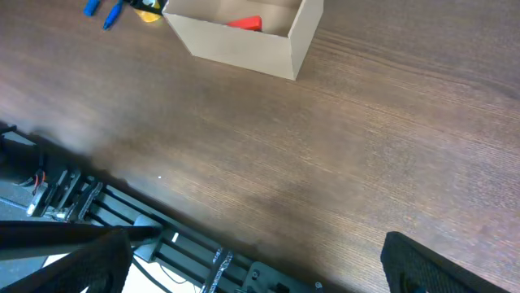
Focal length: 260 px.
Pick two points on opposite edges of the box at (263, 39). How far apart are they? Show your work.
Actual span ≈ 20.7 cm
Edge pixels: (181, 39), (311, 39)
Apparent span = 311 − 181 = 130 px
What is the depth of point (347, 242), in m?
0.328
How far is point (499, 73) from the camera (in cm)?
34.7
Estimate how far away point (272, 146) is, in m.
0.385
